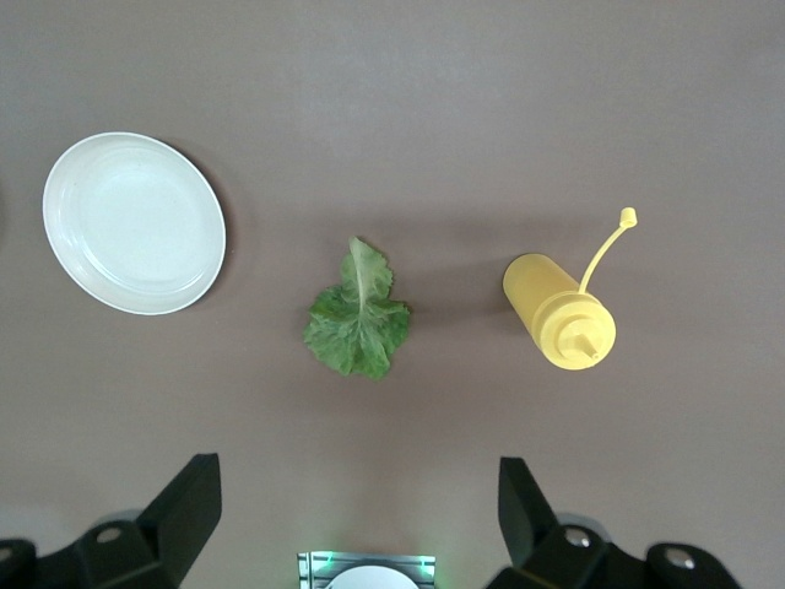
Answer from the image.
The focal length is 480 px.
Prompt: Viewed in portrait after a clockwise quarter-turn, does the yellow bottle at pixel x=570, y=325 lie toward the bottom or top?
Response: bottom

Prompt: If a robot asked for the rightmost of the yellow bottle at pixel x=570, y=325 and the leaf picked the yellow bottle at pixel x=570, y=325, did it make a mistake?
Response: no

